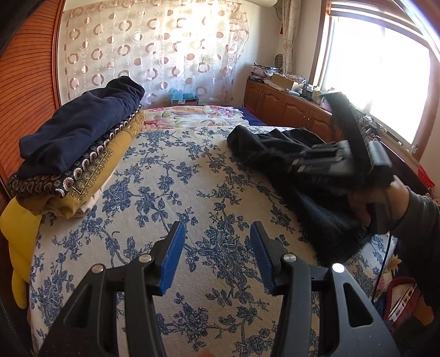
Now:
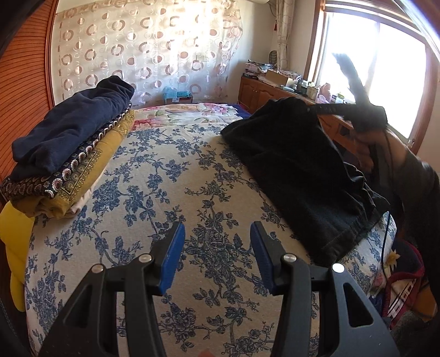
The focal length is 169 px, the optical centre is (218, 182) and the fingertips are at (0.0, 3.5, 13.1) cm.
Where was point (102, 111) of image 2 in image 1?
[114, 112]
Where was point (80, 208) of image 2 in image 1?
[90, 208]
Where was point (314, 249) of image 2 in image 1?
[321, 252]
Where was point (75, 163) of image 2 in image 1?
[86, 162]
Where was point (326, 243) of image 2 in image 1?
[332, 245]
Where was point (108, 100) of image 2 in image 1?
[119, 101]
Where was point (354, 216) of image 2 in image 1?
[357, 220]
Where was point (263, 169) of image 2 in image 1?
[272, 173]
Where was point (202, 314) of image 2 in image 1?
[214, 314]
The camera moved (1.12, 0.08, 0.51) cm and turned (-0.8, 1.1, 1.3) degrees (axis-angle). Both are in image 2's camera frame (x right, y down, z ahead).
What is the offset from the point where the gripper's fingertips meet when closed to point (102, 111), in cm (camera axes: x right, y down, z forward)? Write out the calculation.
Match in image 1: (114, 112)
Lens distortion: too large to triangulate
Estimated depth ≈ 19.9 cm
Right of the camera ≈ -17.9 cm
Down from the camera ≈ -11.0 cm
Offset = (right, down, depth) - fingertips = (-17.9, -11.0, 19.9) - (0.0, 3.5, 13.1) = (-17.9, -14.5, 6.8) cm
If I closed now, would that point be between the fingertips? no
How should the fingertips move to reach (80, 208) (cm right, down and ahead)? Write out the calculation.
Match in image 1: (90, 208)
Lens distortion: too large to triangulate
Estimated depth ≈ 16.5 cm
Right of the camera ≈ -18.1 cm
Down from the camera ≈ 3.4 cm
Offset = (right, down, depth) - fingertips = (-18.1, 3.4, 16.5) - (0.0, 3.5, 13.1) = (-18.1, -0.1, 3.4) cm
If I closed now, would that point be between the fingertips? no
